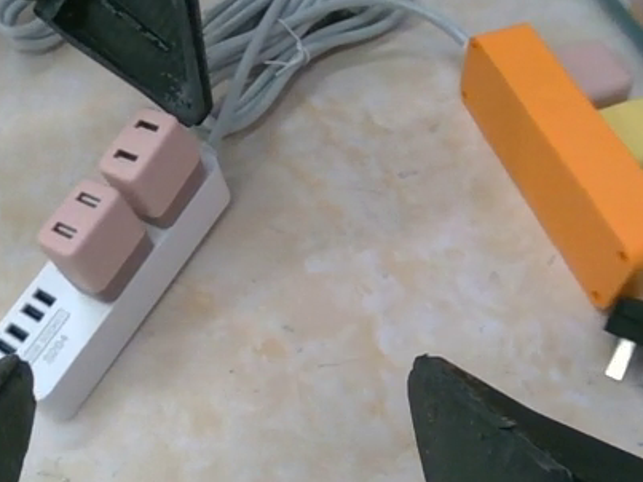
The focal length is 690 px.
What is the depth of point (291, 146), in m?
0.415
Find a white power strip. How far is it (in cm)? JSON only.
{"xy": [67, 331], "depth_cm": 33.7}
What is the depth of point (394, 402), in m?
0.329
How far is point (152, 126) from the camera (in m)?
0.328
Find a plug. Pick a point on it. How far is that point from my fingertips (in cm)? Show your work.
Where the fingertips would meet: pixel (226, 371), depth ≈ 14.9 cm
Plug: pixel (152, 168), depth ≈ 32.2 cm
Forward = object depth - fingertip depth = 32.2 - 14.9 = 17.3 cm
Right of the fingertips ≈ -3.9 cm
Down from the fingertips ≈ -7.1 cm
Distance = √(forward² + right² + down²) = √(17.3² + (-3.9)² + (-7.1)²) = 19.1 cm
